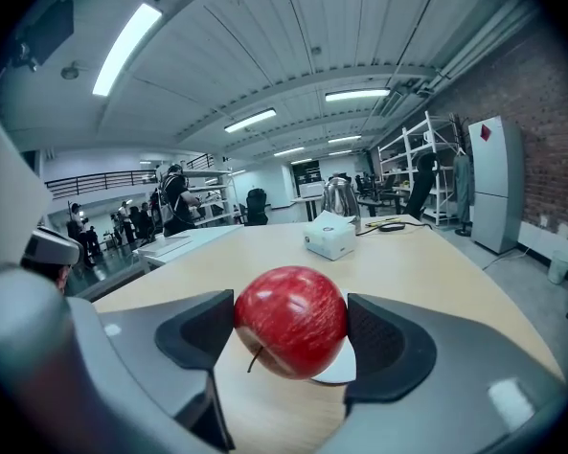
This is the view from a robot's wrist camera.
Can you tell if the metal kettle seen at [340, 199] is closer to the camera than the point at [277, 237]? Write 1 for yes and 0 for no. 1
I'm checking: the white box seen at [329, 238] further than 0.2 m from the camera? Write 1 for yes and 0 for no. 1
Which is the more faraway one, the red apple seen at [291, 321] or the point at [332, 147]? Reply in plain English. It would be the point at [332, 147].
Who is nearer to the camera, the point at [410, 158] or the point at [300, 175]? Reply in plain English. The point at [410, 158].
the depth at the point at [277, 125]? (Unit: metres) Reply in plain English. Roughly 3.67 m.
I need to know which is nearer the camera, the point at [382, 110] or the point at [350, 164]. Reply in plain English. The nearer one is the point at [382, 110].
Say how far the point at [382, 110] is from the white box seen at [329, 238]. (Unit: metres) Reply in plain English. About 4.42 m apart.
